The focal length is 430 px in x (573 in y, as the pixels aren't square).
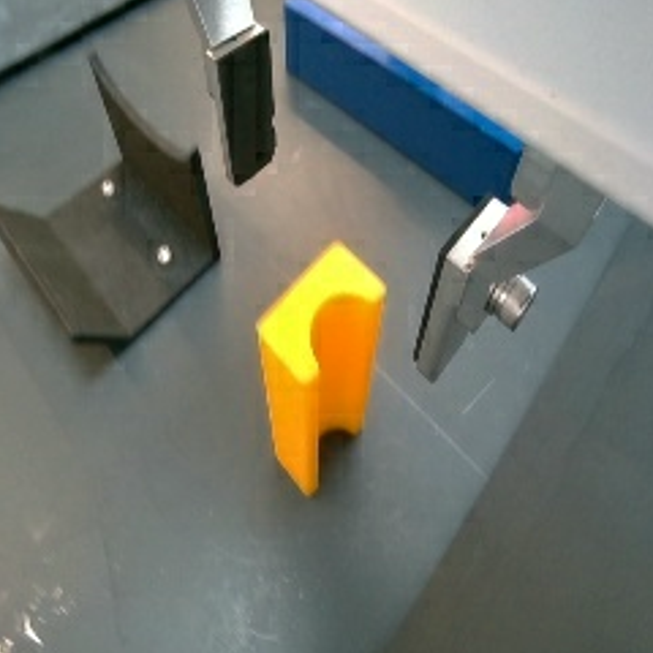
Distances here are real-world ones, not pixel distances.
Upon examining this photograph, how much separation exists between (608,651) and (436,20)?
0.165 metres

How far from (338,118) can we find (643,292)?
9.93 inches

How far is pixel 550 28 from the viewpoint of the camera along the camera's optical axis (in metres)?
0.065

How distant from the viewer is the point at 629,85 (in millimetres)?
61

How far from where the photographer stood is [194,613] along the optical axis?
211 mm

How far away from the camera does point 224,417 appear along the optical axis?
0.257 metres

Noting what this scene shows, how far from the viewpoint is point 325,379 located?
0.706 feet

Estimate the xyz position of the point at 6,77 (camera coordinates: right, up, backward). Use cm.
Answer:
(-31.4, 18.4, -40.3)

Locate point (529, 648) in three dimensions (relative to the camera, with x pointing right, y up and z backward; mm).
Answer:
(78, -93, -164)

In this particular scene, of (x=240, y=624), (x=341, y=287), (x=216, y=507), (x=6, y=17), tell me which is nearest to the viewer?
(x=341, y=287)

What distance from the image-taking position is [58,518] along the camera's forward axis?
0.229 m

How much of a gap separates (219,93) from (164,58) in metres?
0.352

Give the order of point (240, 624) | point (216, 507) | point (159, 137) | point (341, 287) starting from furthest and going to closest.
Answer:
point (159, 137) > point (216, 507) > point (240, 624) > point (341, 287)

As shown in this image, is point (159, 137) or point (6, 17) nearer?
point (159, 137)

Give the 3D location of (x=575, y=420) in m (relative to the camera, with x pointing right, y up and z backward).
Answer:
(0.133, -0.038, -0.229)

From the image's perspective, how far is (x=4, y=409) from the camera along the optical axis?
25.5 centimetres

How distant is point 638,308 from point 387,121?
0.680ft

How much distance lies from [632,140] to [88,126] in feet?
1.380

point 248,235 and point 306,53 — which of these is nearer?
point 248,235

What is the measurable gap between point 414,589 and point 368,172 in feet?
0.783

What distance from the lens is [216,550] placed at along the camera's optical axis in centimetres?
22.4

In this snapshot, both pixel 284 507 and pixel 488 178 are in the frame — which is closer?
pixel 284 507

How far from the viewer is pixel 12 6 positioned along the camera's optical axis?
0.396 metres
